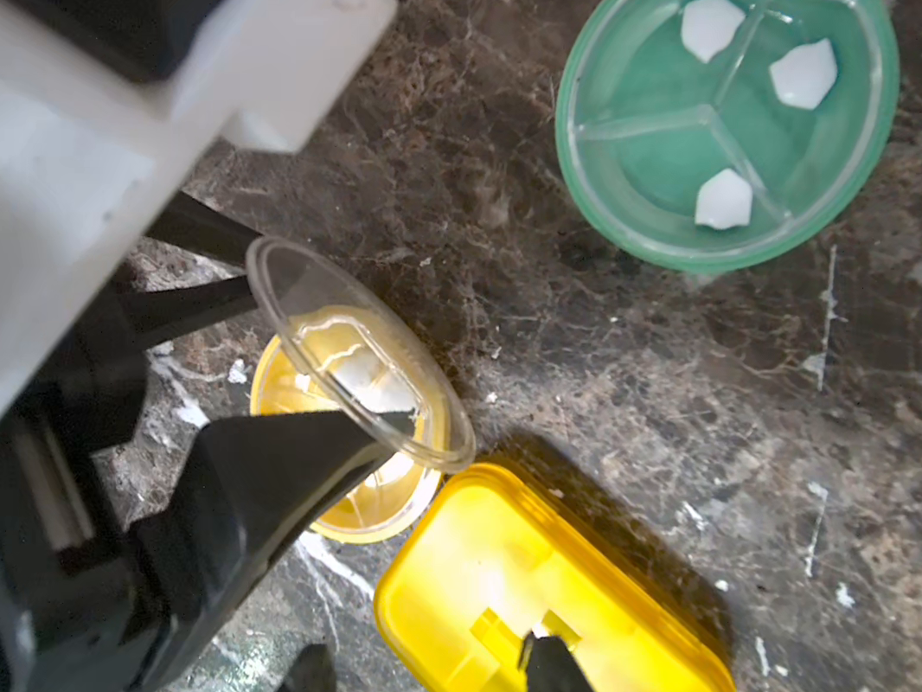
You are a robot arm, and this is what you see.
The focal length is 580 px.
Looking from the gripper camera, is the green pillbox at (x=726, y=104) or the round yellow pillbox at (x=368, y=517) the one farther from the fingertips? the green pillbox
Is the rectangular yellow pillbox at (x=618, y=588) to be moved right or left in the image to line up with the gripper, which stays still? left
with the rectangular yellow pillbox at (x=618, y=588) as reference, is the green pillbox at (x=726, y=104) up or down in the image up
